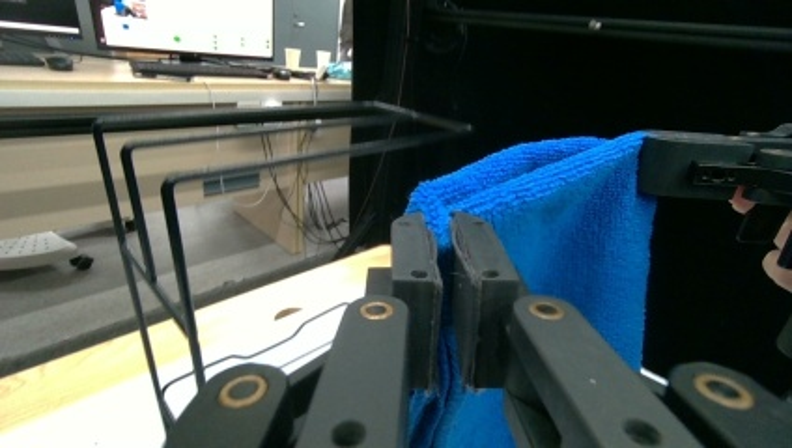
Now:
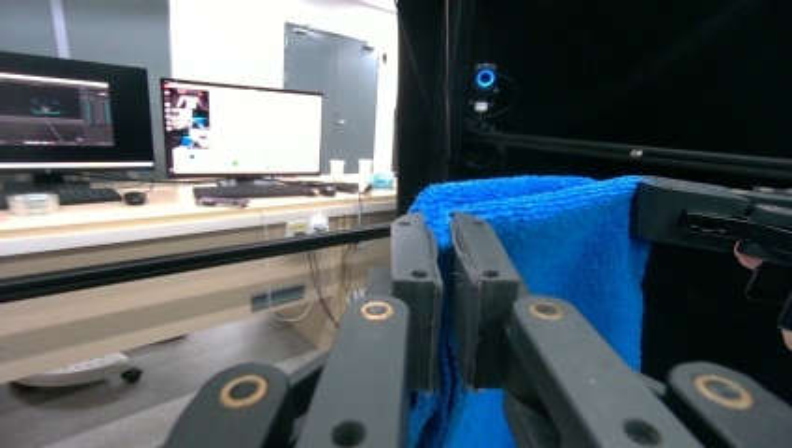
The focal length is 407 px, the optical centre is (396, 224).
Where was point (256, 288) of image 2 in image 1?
[208, 172]
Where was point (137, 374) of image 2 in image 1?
[87, 261]
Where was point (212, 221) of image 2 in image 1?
[153, 93]
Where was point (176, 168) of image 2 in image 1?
[108, 39]
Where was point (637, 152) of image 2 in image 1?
[596, 23]
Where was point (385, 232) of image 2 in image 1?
[341, 113]
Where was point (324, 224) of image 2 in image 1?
[277, 107]
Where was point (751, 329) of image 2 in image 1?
[677, 200]
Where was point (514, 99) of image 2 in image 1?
out of view
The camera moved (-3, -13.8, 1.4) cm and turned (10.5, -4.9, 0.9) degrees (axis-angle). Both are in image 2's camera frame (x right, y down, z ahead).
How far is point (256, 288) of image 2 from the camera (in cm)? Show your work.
In image 1: (208, 172)
Lens distortion: small
Corrected for the turn = (208, 172) rotated by (-10.5, 4.9, -0.9) degrees = (250, 250)
Parallax in y = 250 − 288 = -38 px
Pixels from centre = 250 − 224 = 26 px
Depth = (focal length × move down − pixels from centre × move ahead) / parallax = (407 × (-13.8) − 26 × 1.4) / (-38) = (-5616.6 − 36.4) / (-38) = -5653 / (-38) = 148.8 cm
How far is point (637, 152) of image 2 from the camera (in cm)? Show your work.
In image 1: (596, 23)
Lens distortion: small
Corrected for the turn = (596, 23) rotated by (-10.5, 4.9, -0.9) degrees = (622, 99)
Parallax in y = 99 − 152 = -53 px
Pixels from centre = 99 − 224 = -125 px
Depth = (focal length × move down − pixels from centre × move ahead) / parallax = (407 × (-13.8) − (-125) × 1.4) / (-53) = (-5616.6 − (-175)) / (-53) = -5441.6 / (-53) = 102.7 cm
